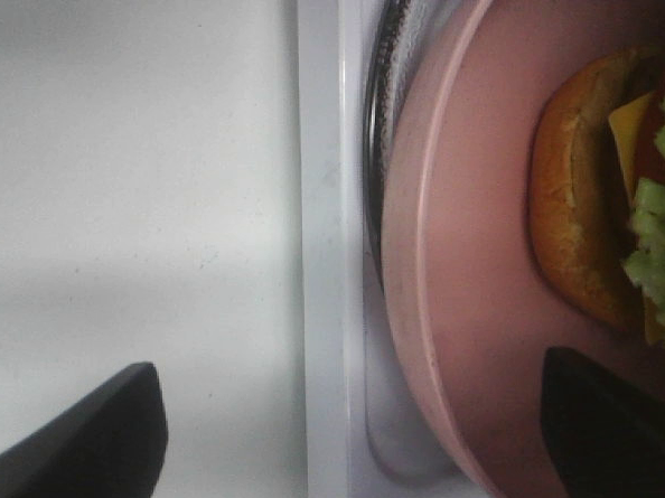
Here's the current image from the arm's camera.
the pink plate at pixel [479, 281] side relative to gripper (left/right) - Right.
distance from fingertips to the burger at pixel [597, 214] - 117 millimeters.
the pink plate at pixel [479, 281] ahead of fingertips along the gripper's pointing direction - 82 millimeters.
